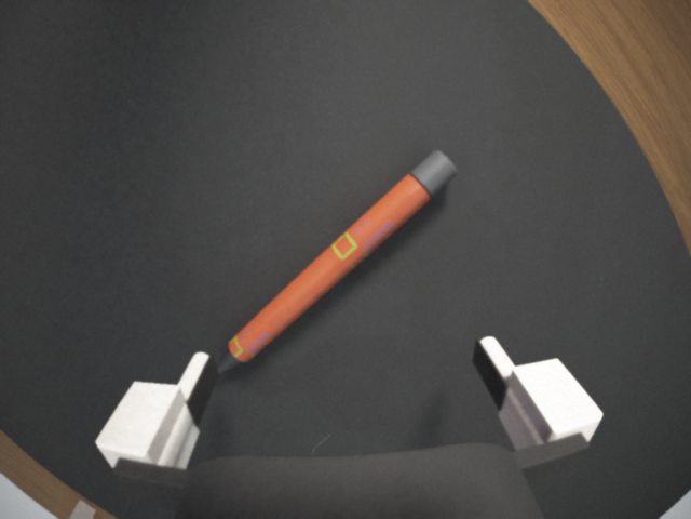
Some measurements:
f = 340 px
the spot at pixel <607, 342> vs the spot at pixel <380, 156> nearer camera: The spot at pixel <380, 156>.
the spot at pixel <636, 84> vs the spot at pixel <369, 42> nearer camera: The spot at pixel <369, 42>.
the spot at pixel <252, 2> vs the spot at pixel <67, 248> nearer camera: The spot at pixel <252, 2>.
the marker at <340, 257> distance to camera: 13.1 centimeters.
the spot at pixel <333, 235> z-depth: 14.0 centimeters.
